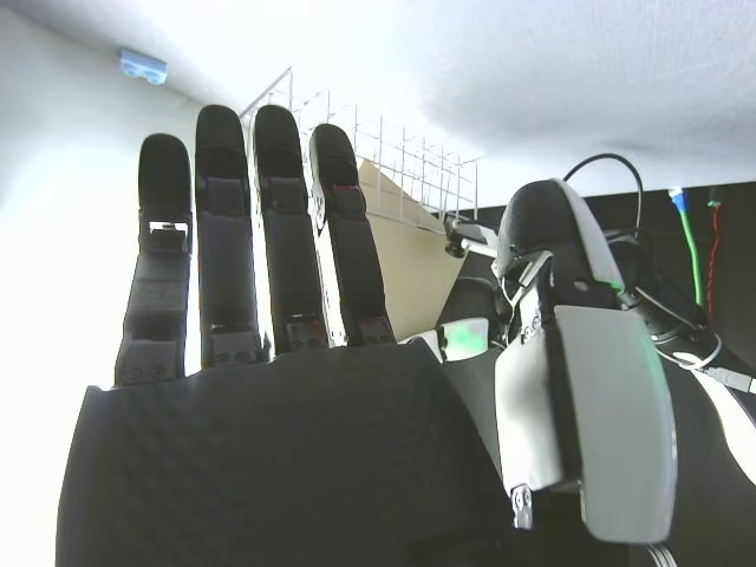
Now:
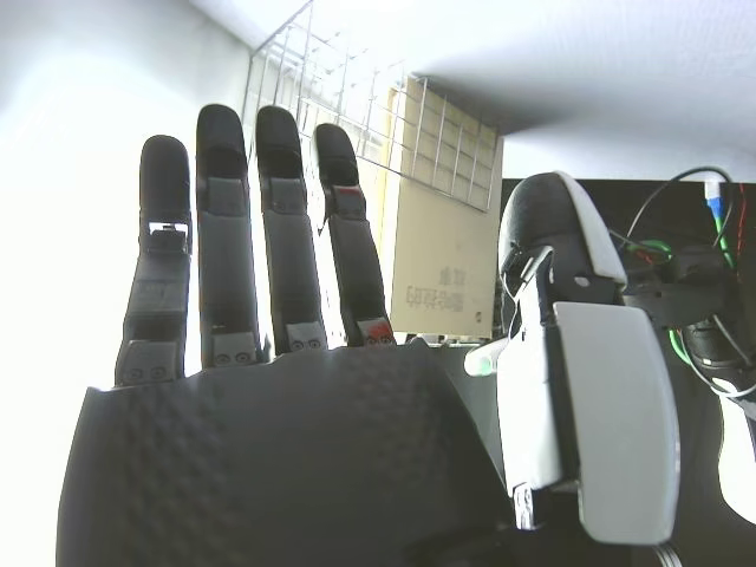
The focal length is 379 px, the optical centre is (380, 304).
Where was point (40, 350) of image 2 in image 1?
[54, 421]
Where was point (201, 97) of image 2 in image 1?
hidden
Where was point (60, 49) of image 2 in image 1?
[59, 141]
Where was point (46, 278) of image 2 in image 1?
[57, 351]
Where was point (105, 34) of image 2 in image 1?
[99, 123]
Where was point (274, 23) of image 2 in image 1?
[252, 93]
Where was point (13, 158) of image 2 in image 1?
[21, 245]
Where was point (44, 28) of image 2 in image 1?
[43, 126]
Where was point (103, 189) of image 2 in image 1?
[105, 263]
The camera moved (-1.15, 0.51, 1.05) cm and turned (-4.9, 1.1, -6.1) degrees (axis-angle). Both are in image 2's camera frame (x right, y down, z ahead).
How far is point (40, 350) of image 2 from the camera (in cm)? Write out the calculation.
In image 1: (54, 421)
Lens distortion: too large to triangulate
Estimated depth ≈ 25.0 cm
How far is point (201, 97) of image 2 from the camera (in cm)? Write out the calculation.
In image 1: hidden, so can't triangulate
Estimated depth ≈ 30.9 cm
